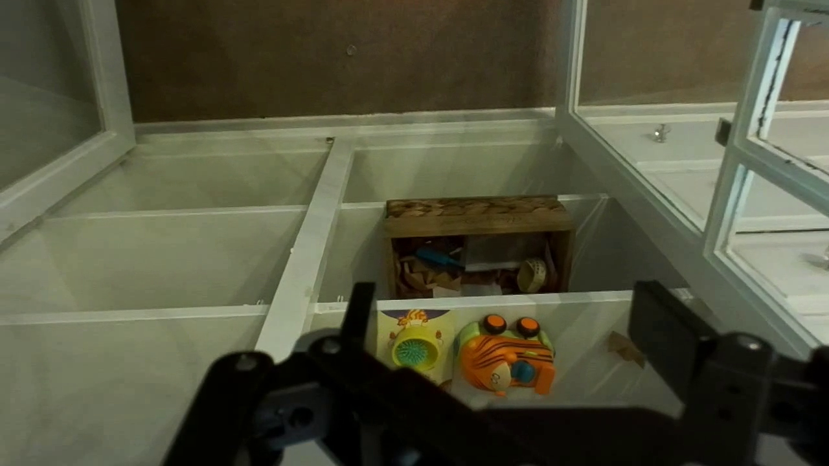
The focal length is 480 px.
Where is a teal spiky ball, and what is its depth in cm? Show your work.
Position in the image: (412, 348)
Endpoints: (395, 353), (429, 353)
Apparent span = 429 − 395 = 34 px
Actual span ≈ 4.2 cm
Distance from the camera = focal length × actual span / apparent span = 480 × 4.2 / 34 = 59.3 cm
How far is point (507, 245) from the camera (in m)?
0.84
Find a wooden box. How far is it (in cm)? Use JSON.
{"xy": [519, 214], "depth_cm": 75.7}
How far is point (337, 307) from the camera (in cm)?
59.5
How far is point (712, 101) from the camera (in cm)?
109.9
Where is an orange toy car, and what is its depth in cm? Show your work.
Position in the image: (508, 356)
Endpoints: (458, 355), (554, 355)
Apparent span = 554 − 458 = 96 px
Actual span ≈ 11.6 cm
Distance from the camera = focal length × actual span / apparent span = 480 × 11.6 / 96 = 58.0 cm
